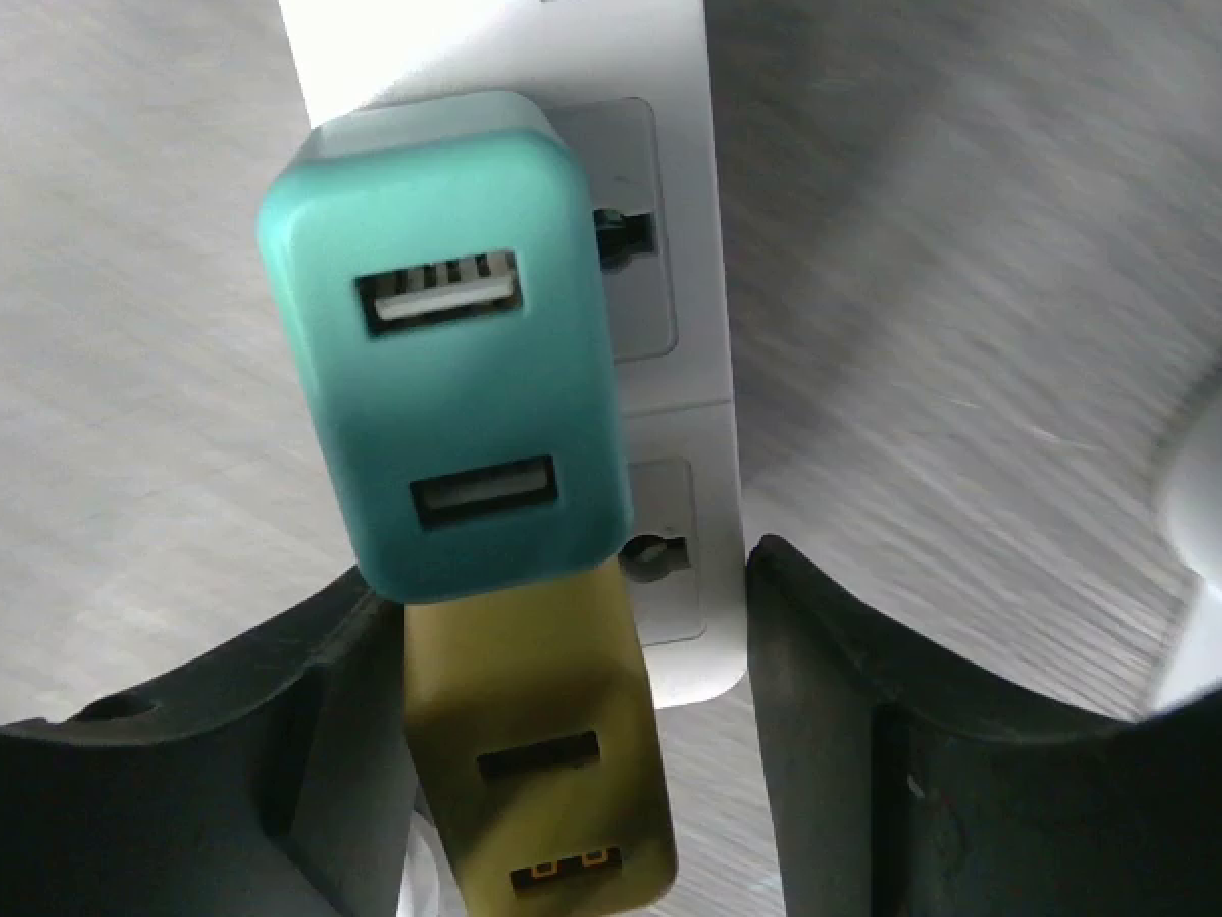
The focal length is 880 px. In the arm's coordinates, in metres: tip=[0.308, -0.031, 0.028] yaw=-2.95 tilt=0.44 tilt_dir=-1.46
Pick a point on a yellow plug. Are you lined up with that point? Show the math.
Yellow plug: at (532, 734)
Going straight down, the gripper lands at: (589, 548)
Offset right in the picture ≈ -0.007 m
Offset up in the picture ≈ 0.011 m, ignoring height (the point only appears below the landing spot because of the viewpoint)
Picture right, in the arm's axes = (cos(yaw), sin(yaw)) = (cos(-2.95), sin(-2.95)) = (-0.982, -0.190)
Picture up, in the arm's axes = (-sin(yaw), cos(yaw)) = (0.190, -0.982)
Move = offset right * picture right + offset up * picture up = -0.007 * (-0.982, -0.190) + 0.011 * (0.190, -0.982) = (0.009, -0.009) m
New position = tip + move = (0.308, -0.031) + (0.009, -0.009) = (0.317, -0.040) m
Length of the move = sqrt(0.009^2 + (-0.009)^2) = 0.013 m
Lined up (within 0.02 m)? 0.013 < 0.02, so yes
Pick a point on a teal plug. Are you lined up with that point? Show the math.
Teal plug: at (425, 229)
Going straight down, the gripper lands at: (589, 548)
Offset right in the picture ≈ -0.013 m
Offset up in the picture ≈ 0.066 m
Picture right, in the arm's axes = (cos(yaw), sin(yaw)) = (cos(-2.95), sin(-2.95)) = (-0.982, -0.190)
Picture up, in the arm's axes = (-sin(yaw), cos(yaw)) = (0.190, -0.982)
Move = offset right * picture right + offset up * picture up = -0.013 * (-0.982, -0.190) + 0.066 * (0.190, -0.982) = (0.025, -0.062) m
New position = tip + move = (0.308, -0.031) + (0.025, -0.062) = (0.333, -0.093) m
Length of the move = sqrt(0.025^2 + (-0.062)^2) = 0.067 m
Lined up (within 0.02 m)? 0.067 >= 0.02, so no
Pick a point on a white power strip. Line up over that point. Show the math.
White power strip: at (419, 23)
Going straight down, the gripper lands at: (589, 548)
Offset right in the picture ≈ -0.017 m
Offset up in the picture ≈ 0.081 m
Picture right, in the arm's axes = (cos(yaw), sin(yaw)) = (cos(-2.95), sin(-2.95)) = (-0.982, -0.190)
Picture up, in the arm's axes = (-sin(yaw), cos(yaw)) = (0.190, -0.982)
Move = offset right * picture right + offset up * picture up = -0.017 * (-0.982, -0.190) + 0.081 * (0.190, -0.982) = (0.032, -0.076) m
New position = tip + move = (0.308, -0.031) + (0.032, -0.076) = (0.340, -0.107) m
Length of the move = sqrt(0.032^2 + (-0.076)^2) = 0.082 m
Lined up to begin with (within 0.02 m)? 0.082 >= 0.02, so no
